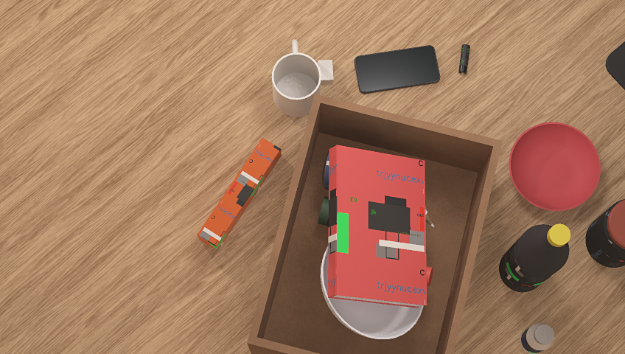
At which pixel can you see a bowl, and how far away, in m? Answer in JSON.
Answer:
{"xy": [554, 166], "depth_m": 2.019}

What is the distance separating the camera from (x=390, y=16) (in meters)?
2.085

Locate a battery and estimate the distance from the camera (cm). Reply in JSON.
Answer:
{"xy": [464, 59], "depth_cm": 205.2}

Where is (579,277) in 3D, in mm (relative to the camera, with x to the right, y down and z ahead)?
(440, 166, 1978)

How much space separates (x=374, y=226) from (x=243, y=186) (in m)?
0.266

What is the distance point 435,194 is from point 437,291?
164mm

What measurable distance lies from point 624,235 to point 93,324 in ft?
2.806

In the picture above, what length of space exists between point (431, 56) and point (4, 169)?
748mm

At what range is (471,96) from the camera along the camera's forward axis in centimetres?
205.2

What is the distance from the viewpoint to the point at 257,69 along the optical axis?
2.060m

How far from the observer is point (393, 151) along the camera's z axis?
2.024m

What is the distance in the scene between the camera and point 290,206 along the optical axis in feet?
6.000

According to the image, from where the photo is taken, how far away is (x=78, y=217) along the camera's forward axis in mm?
1995

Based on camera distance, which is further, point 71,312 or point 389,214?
point 71,312

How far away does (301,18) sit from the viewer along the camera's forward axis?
2.082m

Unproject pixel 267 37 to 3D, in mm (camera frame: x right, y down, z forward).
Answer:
(-78, -241, 2074)

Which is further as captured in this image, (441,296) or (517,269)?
(441,296)

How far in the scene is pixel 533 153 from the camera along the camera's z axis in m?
2.024
